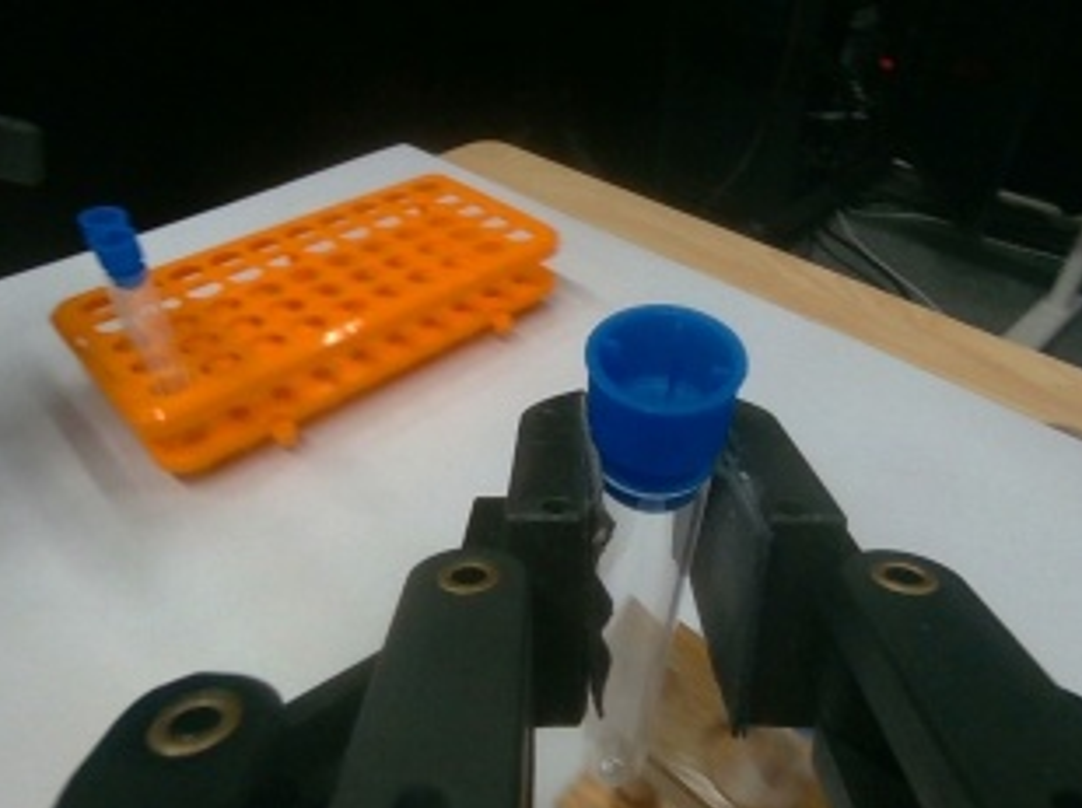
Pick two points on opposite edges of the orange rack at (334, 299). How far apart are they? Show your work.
True size ≈ 23.7 cm
Opposite edges: (105, 396), (555, 239)
Size in pixels = √((555 - 105)² + (396 - 239)²) = 477 px
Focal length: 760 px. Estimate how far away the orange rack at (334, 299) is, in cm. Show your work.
Depth = focal length × true size / size in pixels = 760 × 23.7 / 477 = 37.8 cm
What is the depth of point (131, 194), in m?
1.099
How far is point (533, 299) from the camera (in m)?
0.445
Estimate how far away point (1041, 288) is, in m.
1.703
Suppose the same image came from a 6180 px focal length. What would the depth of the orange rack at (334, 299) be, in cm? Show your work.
Depth = focal length × true size / size in pixels = 6180 × 23.7 / 477 = 307.1 cm
